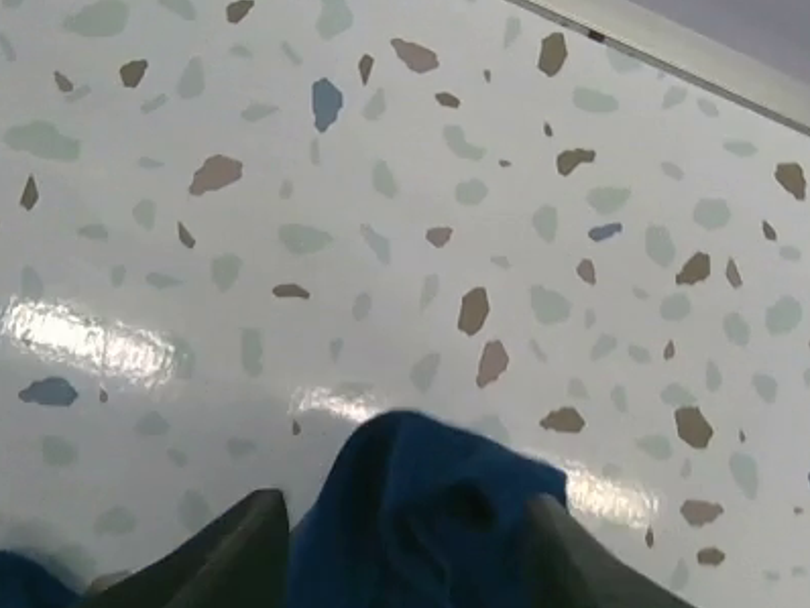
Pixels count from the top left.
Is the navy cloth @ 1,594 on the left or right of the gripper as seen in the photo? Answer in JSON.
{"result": "left"}

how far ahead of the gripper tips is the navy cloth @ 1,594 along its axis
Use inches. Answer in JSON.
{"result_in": 1.9}

